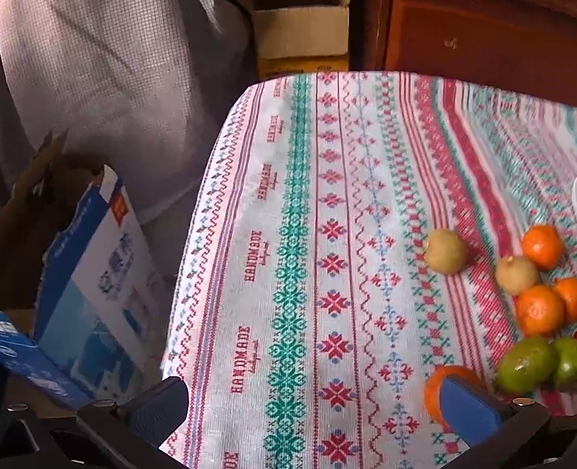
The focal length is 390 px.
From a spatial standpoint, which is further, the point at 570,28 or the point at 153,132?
the point at 153,132

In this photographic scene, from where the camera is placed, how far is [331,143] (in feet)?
1.092

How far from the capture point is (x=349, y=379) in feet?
0.622

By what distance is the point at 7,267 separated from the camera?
35.8 cm

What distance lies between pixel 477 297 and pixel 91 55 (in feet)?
1.502

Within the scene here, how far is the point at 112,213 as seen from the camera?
441mm

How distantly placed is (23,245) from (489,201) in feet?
1.574

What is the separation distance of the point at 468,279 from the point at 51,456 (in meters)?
0.238

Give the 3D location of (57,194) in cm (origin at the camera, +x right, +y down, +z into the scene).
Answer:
(-29.2, -5.8, 43.7)

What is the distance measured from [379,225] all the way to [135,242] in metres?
0.359

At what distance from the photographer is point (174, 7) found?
1.246ft

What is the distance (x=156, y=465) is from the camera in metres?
0.065

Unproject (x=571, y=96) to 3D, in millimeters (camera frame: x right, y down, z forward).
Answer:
(328, -178, 359)

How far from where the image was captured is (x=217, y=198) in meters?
0.286

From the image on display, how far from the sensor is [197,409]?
0.177 meters

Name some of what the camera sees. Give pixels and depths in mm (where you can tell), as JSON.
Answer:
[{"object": "orange", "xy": [437, 387]}, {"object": "draped cloth", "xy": [104, 37], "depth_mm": 380}, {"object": "open blue cardboard box", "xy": [68, 284], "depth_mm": 358}, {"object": "green fruits", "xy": [526, 363], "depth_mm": 167}]

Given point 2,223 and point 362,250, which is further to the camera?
point 2,223

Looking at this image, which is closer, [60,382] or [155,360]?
[60,382]
